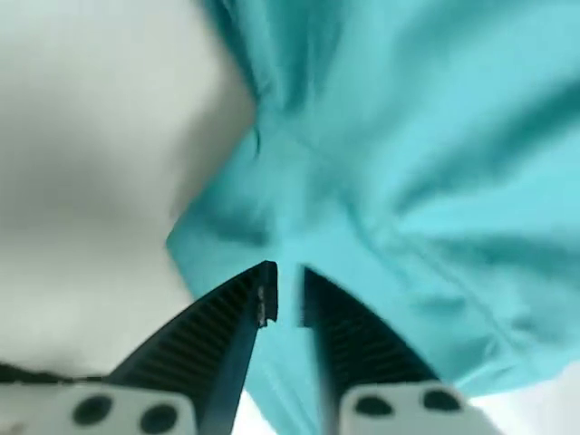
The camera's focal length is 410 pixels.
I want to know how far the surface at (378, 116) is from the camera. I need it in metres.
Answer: Around 0.132 meters.
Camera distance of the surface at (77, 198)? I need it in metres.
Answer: It's roughly 0.136 meters from the lens.
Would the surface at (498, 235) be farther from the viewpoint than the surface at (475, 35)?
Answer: yes
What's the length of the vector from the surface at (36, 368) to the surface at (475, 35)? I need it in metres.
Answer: 0.191 meters
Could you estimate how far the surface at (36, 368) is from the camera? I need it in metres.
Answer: I'd estimate 0.153 meters.
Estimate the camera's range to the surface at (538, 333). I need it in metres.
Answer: 0.158 meters, roughly.
